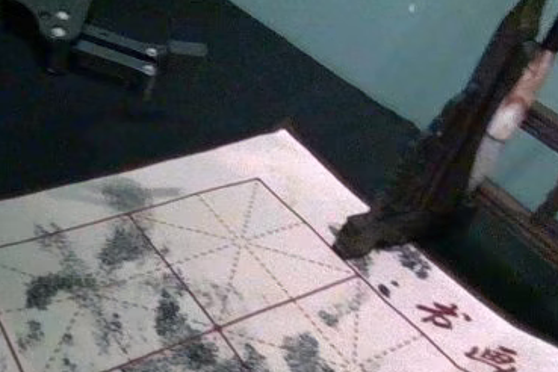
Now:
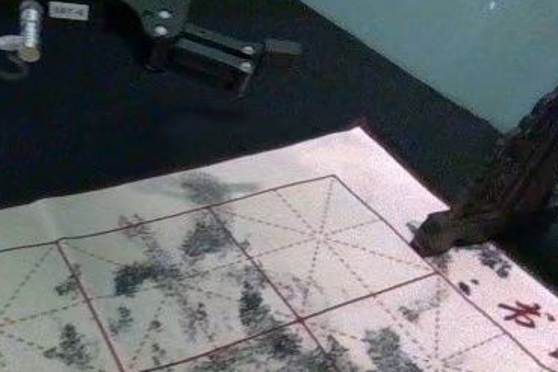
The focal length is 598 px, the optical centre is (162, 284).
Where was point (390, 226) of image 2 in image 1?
[313, 229]
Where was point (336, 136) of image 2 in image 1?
[261, 139]
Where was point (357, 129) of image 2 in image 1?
[282, 131]
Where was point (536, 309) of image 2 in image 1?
[452, 309]
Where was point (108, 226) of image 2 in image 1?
[22, 235]
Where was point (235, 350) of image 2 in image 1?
[149, 361]
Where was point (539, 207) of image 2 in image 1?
[452, 209]
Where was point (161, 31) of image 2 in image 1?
[58, 32]
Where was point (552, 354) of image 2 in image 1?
[467, 355]
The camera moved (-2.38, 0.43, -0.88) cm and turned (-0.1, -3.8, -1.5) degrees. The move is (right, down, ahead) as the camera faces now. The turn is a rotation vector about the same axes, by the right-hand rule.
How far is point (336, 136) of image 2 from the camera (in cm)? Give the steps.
In image 1: (261, 139)
Lens distortion: small
Corrected for the turn = (261, 139) rotated by (0.1, 3.8, 1.5) degrees = (306, 139)
Disparity in x = 306 - 336 = -30 px
Pixels from centre = 306 - 162 = 144 px
Depth = (focal length * move right - pixels from centre * move ahead) / disparity = (598 * (-2.38) - 144 * (-0.88)) / (-30) = (-1423.24 - (-126.72)) / (-30) = -1296.52 / (-30) = 43.2 cm
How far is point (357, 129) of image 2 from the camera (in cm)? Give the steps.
In image 1: (282, 131)
Lens distortion: small
Corrected for the turn = (282, 131) rotated by (0.1, 3.8, 1.5) degrees = (328, 131)
Disparity in x = 328 - 357 = -29 px
Pixels from centre = 328 - 162 = 166 px
Depth = (focal length * move right - pixels from centre * move ahead) / disparity = (598 * (-2.38) - 166 * (-0.88)) / (-29) = (-1423.24 - (-146.08)) / (-29) = -1277.16 / (-29) = 44.0 cm
